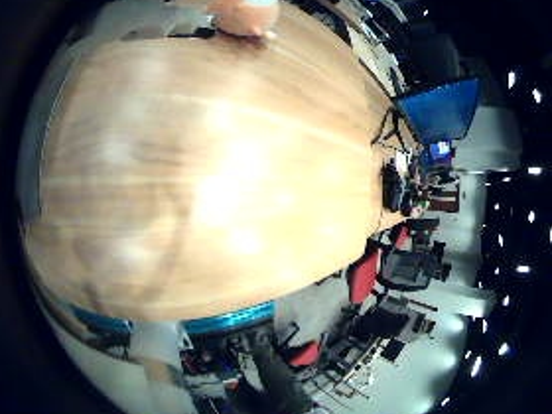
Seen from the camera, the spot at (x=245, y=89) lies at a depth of 17.6 cm.
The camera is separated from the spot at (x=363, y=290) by 113.7 cm.
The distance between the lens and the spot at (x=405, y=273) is 282.6 cm.
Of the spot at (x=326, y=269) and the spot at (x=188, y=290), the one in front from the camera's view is the spot at (x=188, y=290).
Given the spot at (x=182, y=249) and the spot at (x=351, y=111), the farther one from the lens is the spot at (x=351, y=111).
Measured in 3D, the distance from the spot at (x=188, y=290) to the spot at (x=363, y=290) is 148.2 cm.
